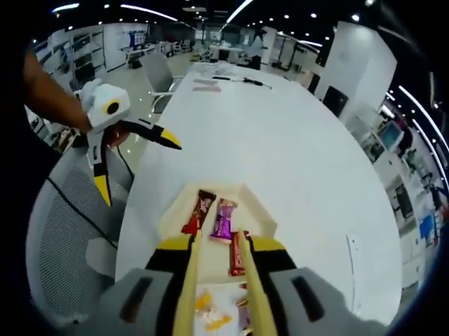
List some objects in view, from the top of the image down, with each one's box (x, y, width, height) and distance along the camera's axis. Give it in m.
gray mesh chair: [140, 50, 43, 64], 1.116 m
black monitor: [218, 50, 11, 11], 3.851 m
black monitor: [308, 74, 13, 20], 2.298 m
black monitor: [323, 86, 25, 31], 1.728 m
beige hexagonal tray: [159, 183, 118, 101], 0.290 m
red candy bar: [182, 190, 34, 45], 0.287 m
purple candy bar: [210, 199, 27, 45], 0.249 m
red candy bar: [229, 231, 20, 45], 0.216 m

